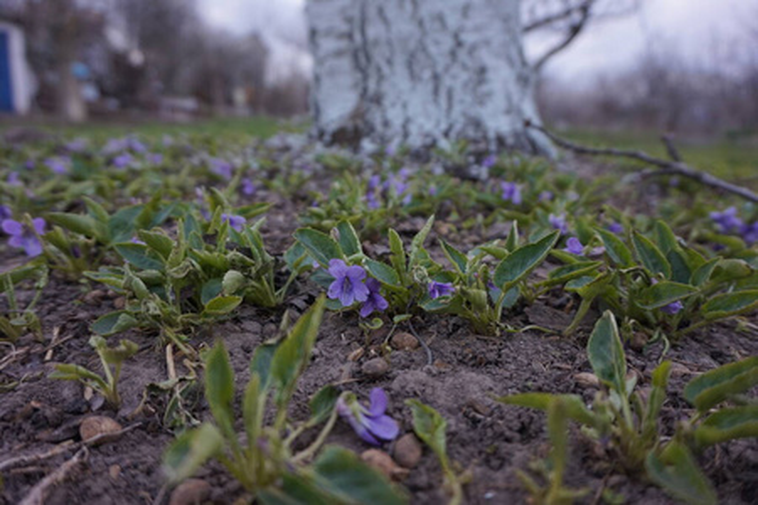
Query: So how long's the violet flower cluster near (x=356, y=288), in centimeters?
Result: 2.6 centimeters
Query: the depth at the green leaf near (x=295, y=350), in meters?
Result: 0.217 meters
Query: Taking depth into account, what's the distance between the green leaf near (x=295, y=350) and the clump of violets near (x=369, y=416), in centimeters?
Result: 3.5 centimeters
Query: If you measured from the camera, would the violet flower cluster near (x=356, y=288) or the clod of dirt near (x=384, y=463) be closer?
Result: the clod of dirt
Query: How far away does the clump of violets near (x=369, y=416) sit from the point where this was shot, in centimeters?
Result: 23.2 centimeters
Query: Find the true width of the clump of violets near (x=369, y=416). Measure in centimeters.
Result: 1.5 centimeters
